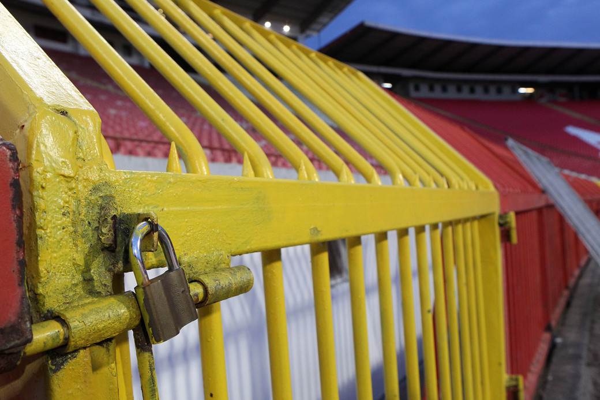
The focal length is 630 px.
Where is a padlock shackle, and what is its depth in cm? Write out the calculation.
Location: (137, 251)
Edges: (145, 285), (151, 223)
Span in pixels = sqrt((151 - 145)**2 + (285 - 223)**2) = 62 px
Real span ~ 3.8 cm
Depth = focal length * real span / span in pixels = 630 * 3.8 / 62 = 38.6 cm
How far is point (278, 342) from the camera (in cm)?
52.2
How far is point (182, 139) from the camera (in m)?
0.50
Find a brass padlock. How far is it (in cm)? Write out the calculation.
Location: (161, 288)
Edges: (145, 221), (173, 336)
Span in pixels = sqrt((173 - 145)**2 + (336 - 221)**2) = 118 px
Real span ~ 7.4 cm
Depth = focal length * real span / span in pixels = 630 * 7.4 / 118 = 39.5 cm
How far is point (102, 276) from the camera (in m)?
0.39
